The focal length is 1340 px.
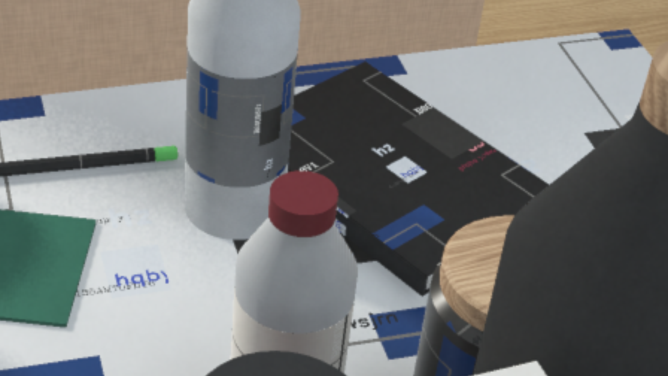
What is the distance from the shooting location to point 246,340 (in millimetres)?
624

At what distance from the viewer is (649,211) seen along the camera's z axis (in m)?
0.404

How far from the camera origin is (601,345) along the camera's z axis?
414 millimetres

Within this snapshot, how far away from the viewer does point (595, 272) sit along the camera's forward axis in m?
0.413

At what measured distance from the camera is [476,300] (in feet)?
1.965

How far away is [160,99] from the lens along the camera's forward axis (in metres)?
0.879

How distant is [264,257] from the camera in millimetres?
599
